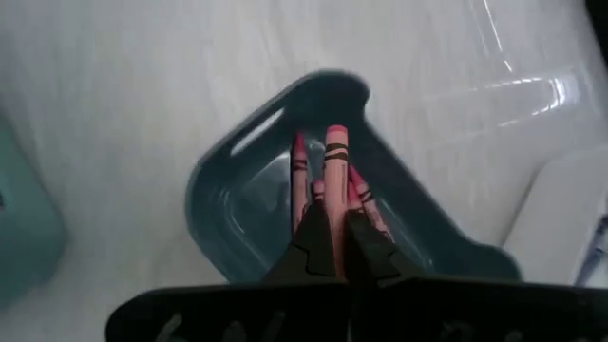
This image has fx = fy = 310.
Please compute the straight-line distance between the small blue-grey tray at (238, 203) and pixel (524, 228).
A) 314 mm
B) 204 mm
B
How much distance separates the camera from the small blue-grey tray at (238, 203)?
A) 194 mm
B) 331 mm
A
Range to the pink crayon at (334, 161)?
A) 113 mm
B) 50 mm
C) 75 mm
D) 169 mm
A
